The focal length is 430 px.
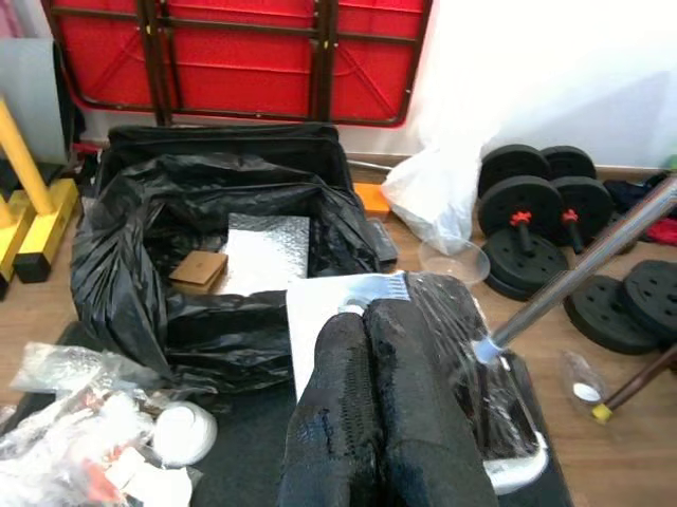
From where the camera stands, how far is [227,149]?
859mm

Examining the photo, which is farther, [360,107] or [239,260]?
[360,107]

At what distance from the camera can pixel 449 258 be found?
3.611 ft

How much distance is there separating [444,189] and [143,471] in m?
0.87

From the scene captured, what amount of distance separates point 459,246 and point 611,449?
20.85 inches

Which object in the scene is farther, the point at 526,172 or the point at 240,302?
the point at 526,172

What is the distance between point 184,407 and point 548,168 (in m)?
1.08

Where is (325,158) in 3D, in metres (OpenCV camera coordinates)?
(-0.044, -0.203, 0.909)

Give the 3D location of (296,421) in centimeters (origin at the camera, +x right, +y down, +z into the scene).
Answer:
(-0.8, 2.8, 7.1)

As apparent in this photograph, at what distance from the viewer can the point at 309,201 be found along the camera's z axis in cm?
83.9

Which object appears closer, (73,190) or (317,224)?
(317,224)

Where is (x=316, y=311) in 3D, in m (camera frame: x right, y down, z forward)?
(-0.039, 0.076, 0.570)

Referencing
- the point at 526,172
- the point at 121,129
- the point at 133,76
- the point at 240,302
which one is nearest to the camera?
the point at 240,302

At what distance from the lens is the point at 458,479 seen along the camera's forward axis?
0.06 metres

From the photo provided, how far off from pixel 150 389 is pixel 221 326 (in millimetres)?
163

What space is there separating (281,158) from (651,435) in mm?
920

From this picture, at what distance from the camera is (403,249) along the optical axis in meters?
1.11

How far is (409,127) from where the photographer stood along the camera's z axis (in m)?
1.26

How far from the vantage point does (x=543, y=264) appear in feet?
3.42

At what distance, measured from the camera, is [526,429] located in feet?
1.54

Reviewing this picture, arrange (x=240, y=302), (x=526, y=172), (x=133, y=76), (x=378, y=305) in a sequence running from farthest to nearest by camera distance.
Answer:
(x=526, y=172) > (x=133, y=76) > (x=240, y=302) > (x=378, y=305)

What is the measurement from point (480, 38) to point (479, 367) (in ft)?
3.09

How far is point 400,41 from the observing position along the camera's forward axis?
1.03 m
